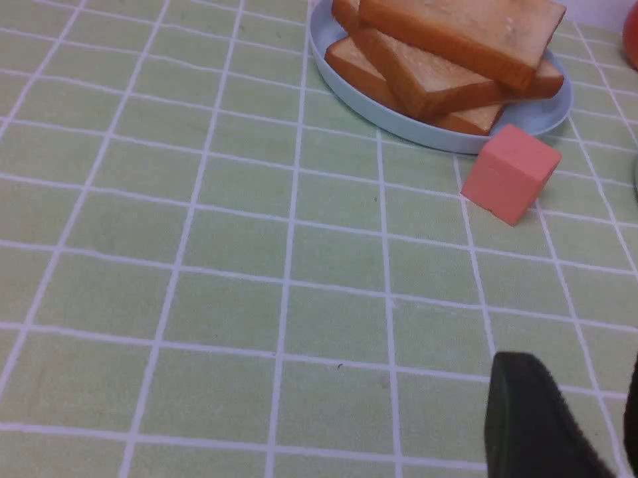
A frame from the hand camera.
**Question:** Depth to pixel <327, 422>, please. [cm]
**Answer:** 22.2 centimeters

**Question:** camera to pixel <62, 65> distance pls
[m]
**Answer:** 0.328 meters

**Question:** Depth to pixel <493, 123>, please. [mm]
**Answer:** 358 millimeters

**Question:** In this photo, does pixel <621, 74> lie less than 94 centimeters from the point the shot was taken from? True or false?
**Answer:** true

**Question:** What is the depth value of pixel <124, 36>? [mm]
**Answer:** 356 millimeters

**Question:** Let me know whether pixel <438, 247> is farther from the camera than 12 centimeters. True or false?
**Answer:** true

